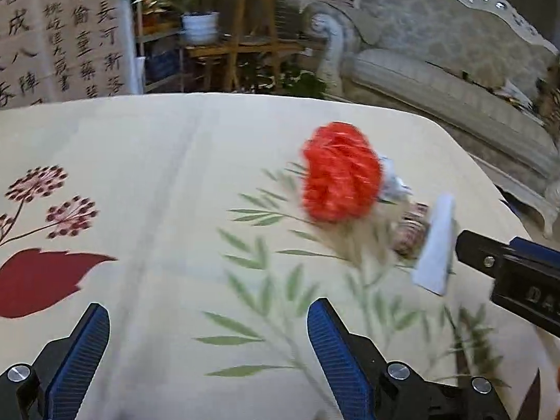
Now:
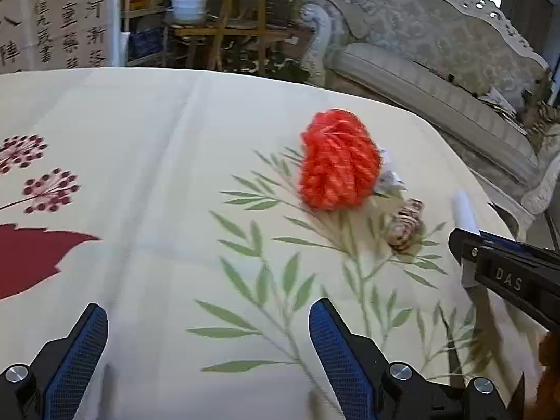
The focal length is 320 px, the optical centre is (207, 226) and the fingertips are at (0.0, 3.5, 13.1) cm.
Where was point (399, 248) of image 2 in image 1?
[404, 253]
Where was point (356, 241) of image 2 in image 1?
[360, 249]
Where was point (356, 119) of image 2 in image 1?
[355, 130]
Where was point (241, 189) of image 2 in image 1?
[247, 206]
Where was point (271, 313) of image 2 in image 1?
[275, 321]
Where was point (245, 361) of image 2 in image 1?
[249, 367]
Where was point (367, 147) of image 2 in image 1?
[366, 157]
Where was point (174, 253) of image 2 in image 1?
[183, 269]
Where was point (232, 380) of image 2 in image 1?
[237, 384]
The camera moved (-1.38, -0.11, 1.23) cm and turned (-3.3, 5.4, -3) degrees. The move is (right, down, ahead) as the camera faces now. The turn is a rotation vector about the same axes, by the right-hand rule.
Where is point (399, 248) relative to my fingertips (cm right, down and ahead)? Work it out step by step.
Match in image 1: (404, 253)
Lens distortion: large, but it has little effect on this depth
Corrected for the turn = (404, 253) rotated by (3.3, -5.4, 3) degrees = (363, 243)
Disparity in x = 363 - 399 = -36 px
Pixels from centre = 363 - 207 = 156 px
Depth = (focal length · move right - pixels from centre · move ahead) / disparity = (320 · (-1.38) - 156 · 1.23) / (-36) = (-441.6 - 191.88) / (-36) = -633.48 / (-36) = 17.6 cm
Right of the camera ≈ 12.1 cm
Down from the camera ≈ 1.4 cm
From the fingertips = (right, down, depth) - fingertips = (12.1, 1.4, 17.6) - (0.0, 3.5, 13.1) = (12.1, -2.1, 4.5) cm
Between the fingers? no
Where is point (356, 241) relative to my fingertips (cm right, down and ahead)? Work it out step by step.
Match in image 1: (360, 249)
Lens distortion: large, but it has little effect on this depth
Corrected for the turn = (360, 249) rotated by (3.3, -5.4, 3) degrees = (323, 237)
Disparity in x = 323 - 356 = -33 px
Pixels from centre = 323 - 207 = 116 px
Depth = (focal length · move right - pixels from centre · move ahead) / disparity = (320 · (-1.38) - 116 · 1.23) / (-33) = (-441.6 - 142.68) / (-33) = -584.28 / (-33) = 17.7 cm
Right of the camera ≈ 8.9 cm
Down from the camera ≈ 0.9 cm
From the fingertips = (right, down, depth) - fingertips = (8.9, 0.9, 17.7) - (0.0, 3.5, 13.1) = (8.9, -2.6, 4.6) cm
Between the fingers? no
